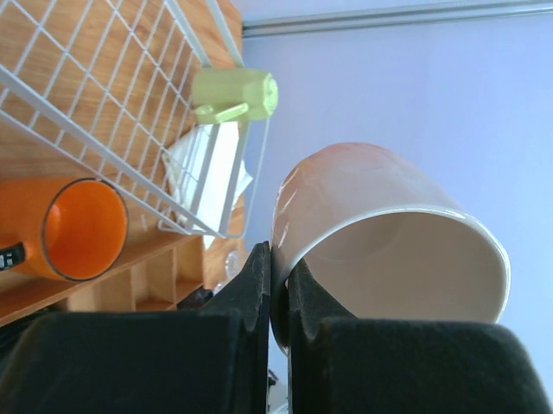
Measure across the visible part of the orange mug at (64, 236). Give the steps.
Real size ≈ 7.9 cm
Edge pixels: (64, 178), (64, 279)
Size in pixels = 279 - 178 = 101 px
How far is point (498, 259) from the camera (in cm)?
12.2
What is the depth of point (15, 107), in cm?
29.8
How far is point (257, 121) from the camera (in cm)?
86.1
